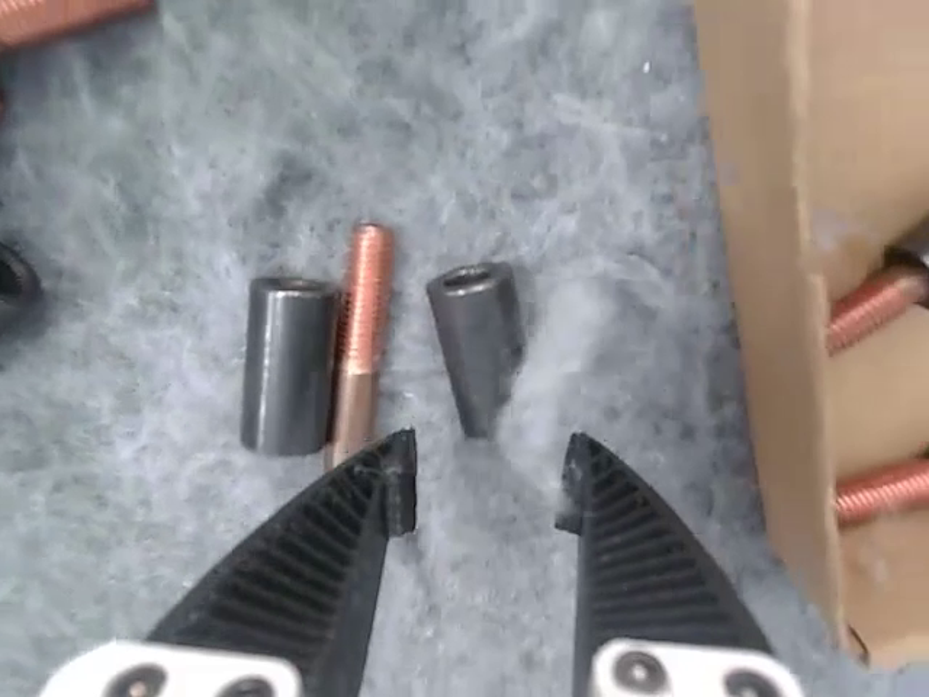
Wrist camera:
depth to the bolt = 14.3 centimeters
physical length of the sleeve = 3.4 centimeters
the sleeve depth = 14.3 centimeters
the sleeve grip opening = 1.8 centimeters
